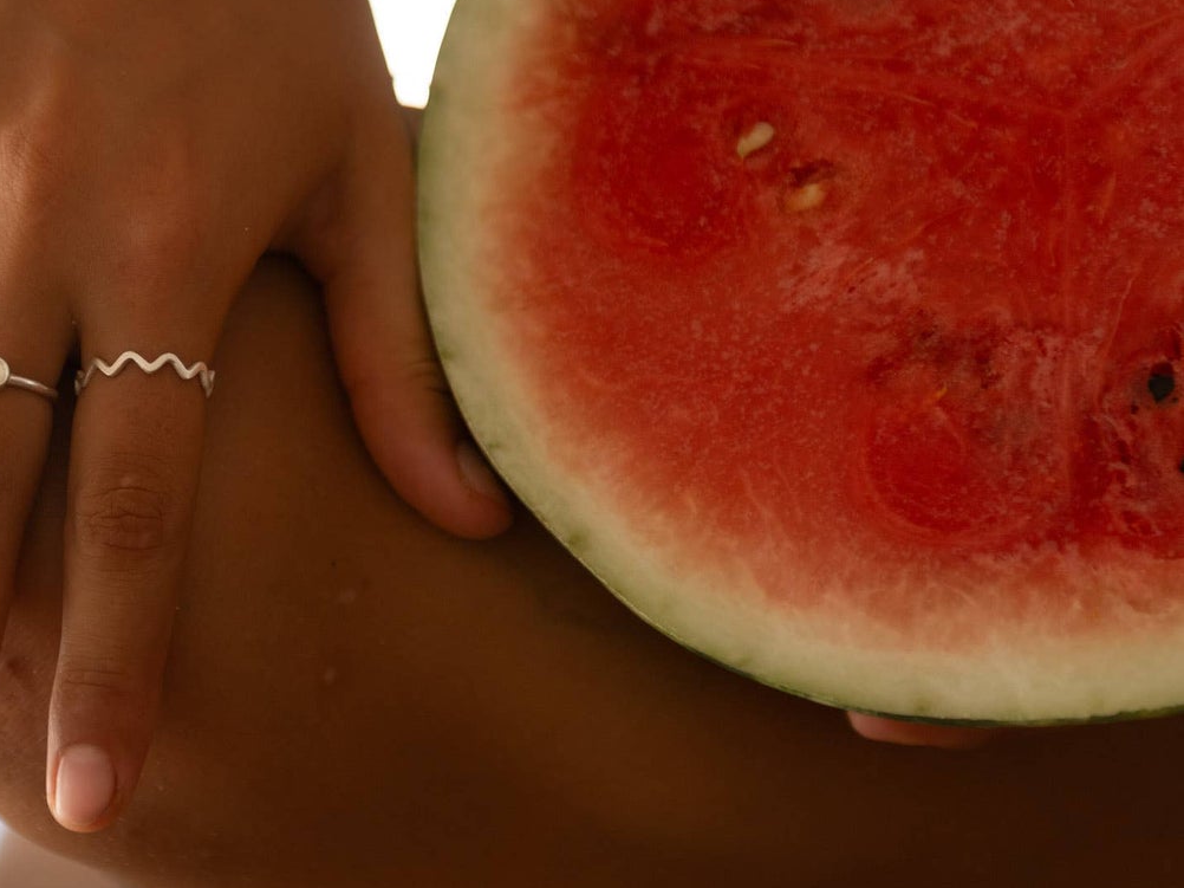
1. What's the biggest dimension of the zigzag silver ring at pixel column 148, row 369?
~0.8 in
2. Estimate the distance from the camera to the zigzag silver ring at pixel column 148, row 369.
~14.1 in
